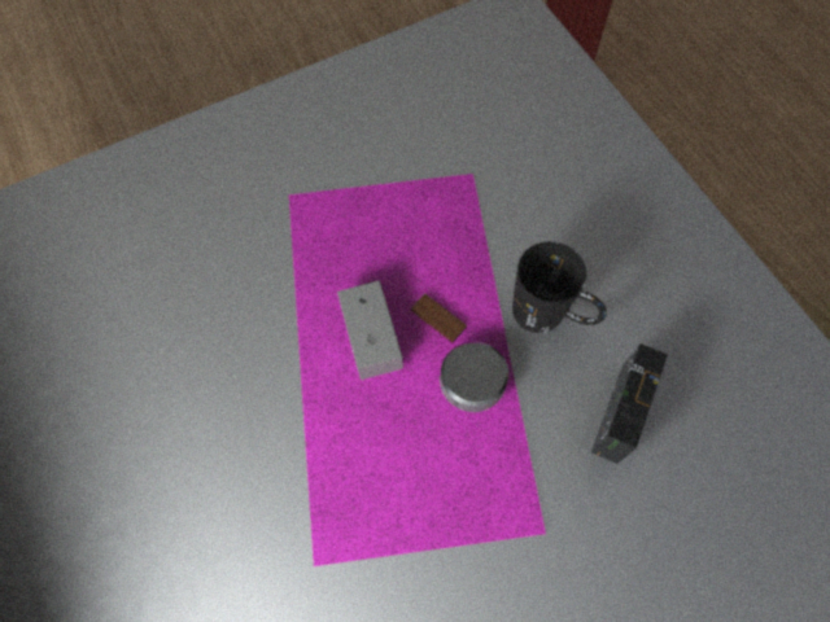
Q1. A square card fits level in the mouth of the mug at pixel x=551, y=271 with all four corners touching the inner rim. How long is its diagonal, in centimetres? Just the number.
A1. 8

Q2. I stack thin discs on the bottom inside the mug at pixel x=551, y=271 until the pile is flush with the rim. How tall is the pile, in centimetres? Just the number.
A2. 10

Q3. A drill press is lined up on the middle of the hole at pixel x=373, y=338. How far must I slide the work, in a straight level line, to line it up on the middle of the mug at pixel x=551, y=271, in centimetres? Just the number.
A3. 23

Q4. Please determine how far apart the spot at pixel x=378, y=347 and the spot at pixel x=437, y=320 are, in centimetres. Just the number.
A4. 10

